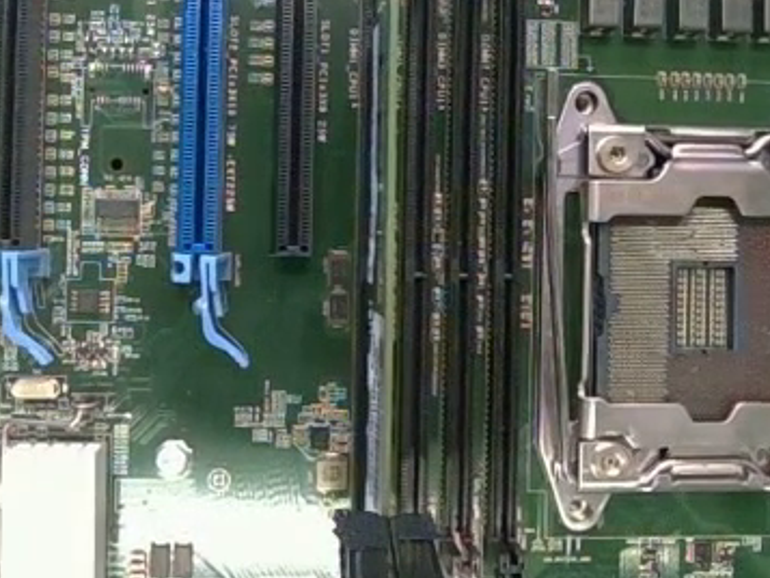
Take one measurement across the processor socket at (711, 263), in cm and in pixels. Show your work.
Real size: about 8.4 cm
Edges: (711, 128), (711, 490)
Size in pixels = 490 - 128 = 362 px
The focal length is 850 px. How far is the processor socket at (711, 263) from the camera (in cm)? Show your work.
Distance = focal length * real size / size in pixels = 850 * 8.4 / 362 = 19.7 cm
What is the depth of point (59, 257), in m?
0.191
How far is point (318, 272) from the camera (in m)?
0.194
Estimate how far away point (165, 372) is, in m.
0.192
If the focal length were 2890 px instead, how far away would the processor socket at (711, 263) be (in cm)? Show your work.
Distance = focal length * real size / size in pixels = 2890 * 8.4 / 362 = 67.1 cm
